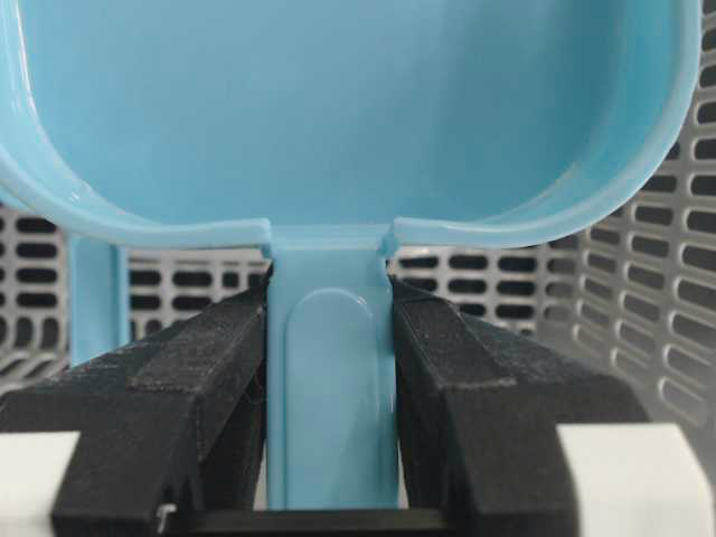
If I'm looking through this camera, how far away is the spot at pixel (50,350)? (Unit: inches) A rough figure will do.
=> Around 15 inches.
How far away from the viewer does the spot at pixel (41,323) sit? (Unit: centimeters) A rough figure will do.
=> Around 37 centimeters.
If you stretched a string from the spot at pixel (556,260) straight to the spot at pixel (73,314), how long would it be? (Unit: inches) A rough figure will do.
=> Around 10 inches.
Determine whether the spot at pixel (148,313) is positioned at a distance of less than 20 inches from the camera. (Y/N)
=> Y.
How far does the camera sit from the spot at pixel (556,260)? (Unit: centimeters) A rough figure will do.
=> Around 39 centimeters.
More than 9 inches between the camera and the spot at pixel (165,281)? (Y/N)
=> Y.
